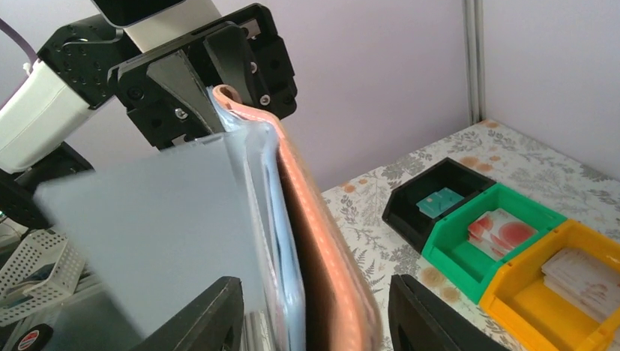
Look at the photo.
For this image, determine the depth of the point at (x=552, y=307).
17.6 in.
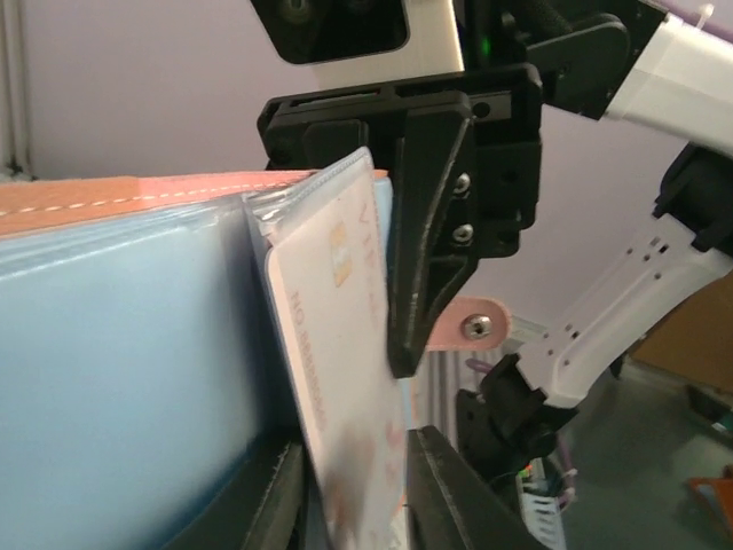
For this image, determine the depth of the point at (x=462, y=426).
23.7 in.
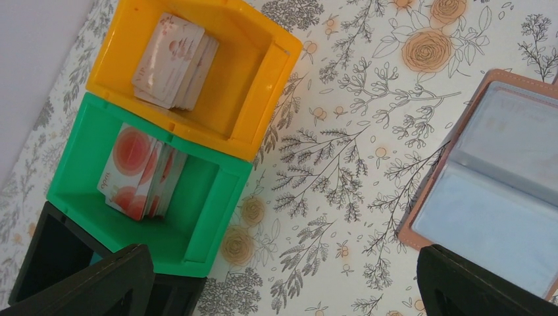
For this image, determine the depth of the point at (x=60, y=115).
16.4 in.
